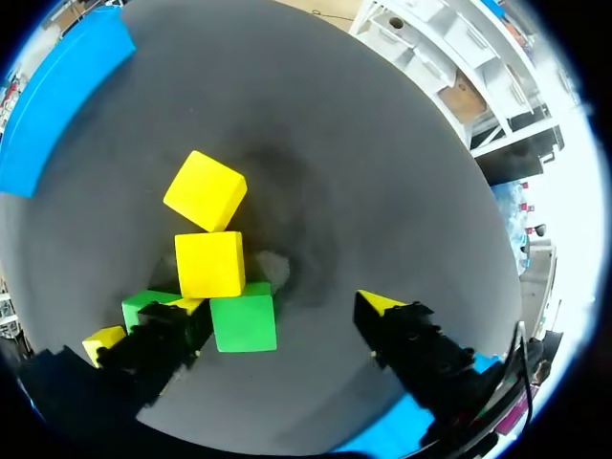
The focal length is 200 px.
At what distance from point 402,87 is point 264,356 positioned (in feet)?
0.796

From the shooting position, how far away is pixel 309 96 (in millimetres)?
122

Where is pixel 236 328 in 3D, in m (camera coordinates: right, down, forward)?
(-0.026, 0.047, 0.079)

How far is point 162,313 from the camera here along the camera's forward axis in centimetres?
6.2

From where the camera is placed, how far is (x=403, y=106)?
13.4cm

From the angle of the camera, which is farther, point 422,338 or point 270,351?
point 270,351

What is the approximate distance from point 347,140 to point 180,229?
0.119m

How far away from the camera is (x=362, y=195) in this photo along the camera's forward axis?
12.2 cm

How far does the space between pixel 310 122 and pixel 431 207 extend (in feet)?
0.362

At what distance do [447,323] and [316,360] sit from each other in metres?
0.127

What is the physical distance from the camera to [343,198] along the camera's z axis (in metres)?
0.120

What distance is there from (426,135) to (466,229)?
0.307 ft

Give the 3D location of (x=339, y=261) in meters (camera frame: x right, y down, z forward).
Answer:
(0.027, 0.023, 0.117)

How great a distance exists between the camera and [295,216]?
11.5cm

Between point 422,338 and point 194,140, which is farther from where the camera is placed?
point 194,140

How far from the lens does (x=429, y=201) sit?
13.0 cm

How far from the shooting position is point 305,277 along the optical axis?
113 millimetres

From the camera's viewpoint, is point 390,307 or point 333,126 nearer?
point 390,307

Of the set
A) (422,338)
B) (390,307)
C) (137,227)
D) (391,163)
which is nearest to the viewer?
(422,338)

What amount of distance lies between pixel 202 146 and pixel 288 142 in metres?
0.054

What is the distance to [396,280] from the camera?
12.2cm

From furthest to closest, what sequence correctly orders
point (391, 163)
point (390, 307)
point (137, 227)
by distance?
point (391, 163) → point (137, 227) → point (390, 307)

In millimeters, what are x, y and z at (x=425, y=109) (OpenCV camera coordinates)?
(123, -107, 138)
